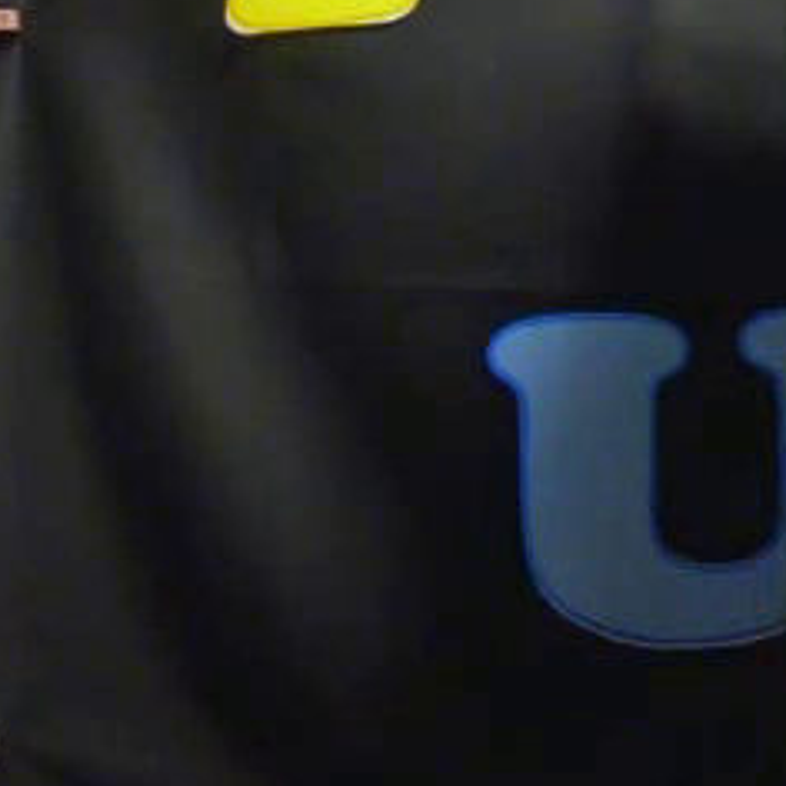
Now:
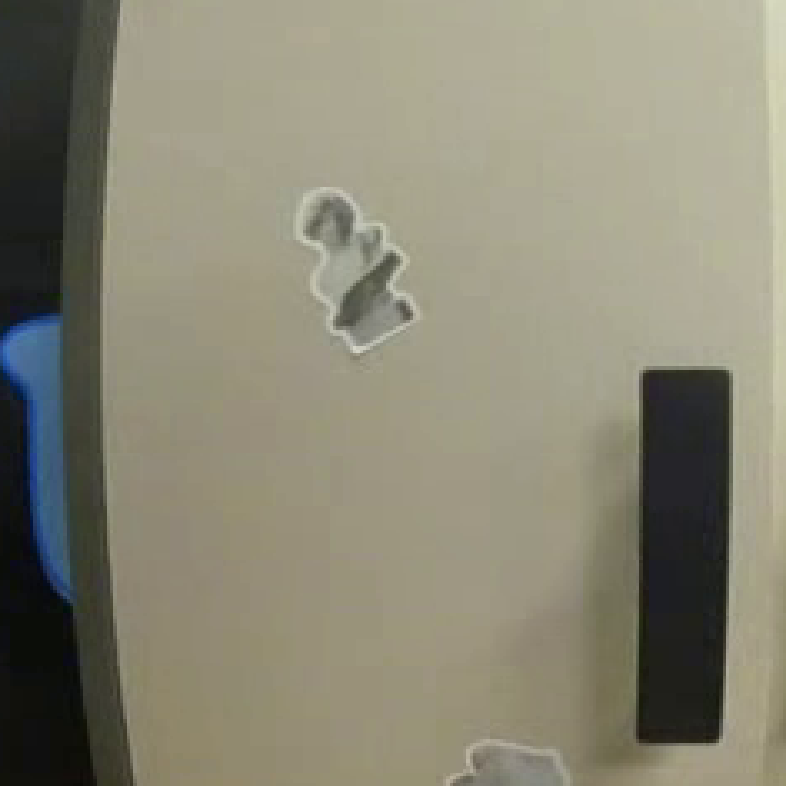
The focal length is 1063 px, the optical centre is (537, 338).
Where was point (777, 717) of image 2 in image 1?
out of view
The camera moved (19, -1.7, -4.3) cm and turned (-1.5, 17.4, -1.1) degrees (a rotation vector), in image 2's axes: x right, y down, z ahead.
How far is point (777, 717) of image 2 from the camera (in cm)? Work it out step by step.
Match in image 1: out of view, so can't triangulate
Depth ≈ 37.7 cm
